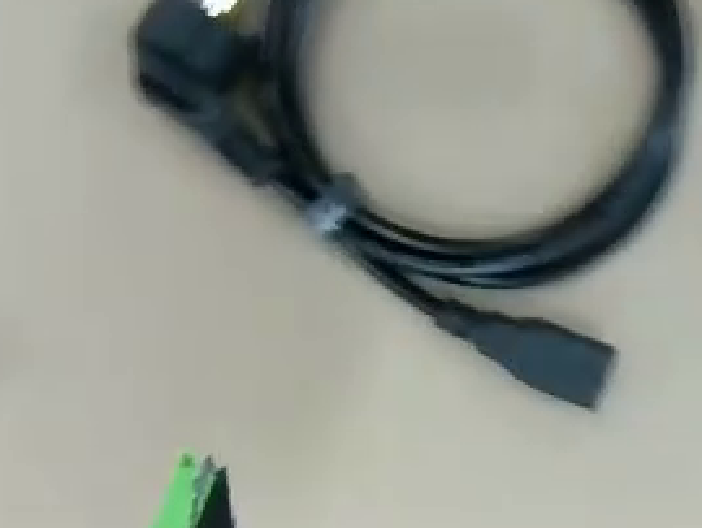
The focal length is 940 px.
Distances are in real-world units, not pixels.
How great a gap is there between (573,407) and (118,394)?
0.519 ft

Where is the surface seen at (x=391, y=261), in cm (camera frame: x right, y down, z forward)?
(1.3, -0.1, 31.0)

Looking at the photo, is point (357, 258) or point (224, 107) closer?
point (224, 107)

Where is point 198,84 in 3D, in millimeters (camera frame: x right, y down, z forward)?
(-48, -55, 286)

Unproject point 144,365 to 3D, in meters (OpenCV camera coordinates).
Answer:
(-0.071, 0.035, 0.318)

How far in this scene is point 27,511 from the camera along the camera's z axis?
0.319 m

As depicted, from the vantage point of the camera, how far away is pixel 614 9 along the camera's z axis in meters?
0.316

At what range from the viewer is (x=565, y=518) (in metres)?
0.323

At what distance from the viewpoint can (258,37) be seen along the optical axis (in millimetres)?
305

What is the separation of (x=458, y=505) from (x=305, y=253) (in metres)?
0.103

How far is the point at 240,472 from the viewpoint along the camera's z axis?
1.049 ft

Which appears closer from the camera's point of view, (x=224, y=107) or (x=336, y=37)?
(x=224, y=107)

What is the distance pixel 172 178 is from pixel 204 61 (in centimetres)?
4.8

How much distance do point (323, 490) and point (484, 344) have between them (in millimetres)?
76

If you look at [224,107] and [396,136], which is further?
[396,136]

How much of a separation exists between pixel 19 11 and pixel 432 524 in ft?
0.756

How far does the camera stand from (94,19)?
12.31 inches

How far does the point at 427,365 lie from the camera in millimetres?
320

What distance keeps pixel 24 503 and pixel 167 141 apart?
0.451 feet

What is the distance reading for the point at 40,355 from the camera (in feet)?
1.040

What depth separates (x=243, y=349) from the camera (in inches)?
12.52
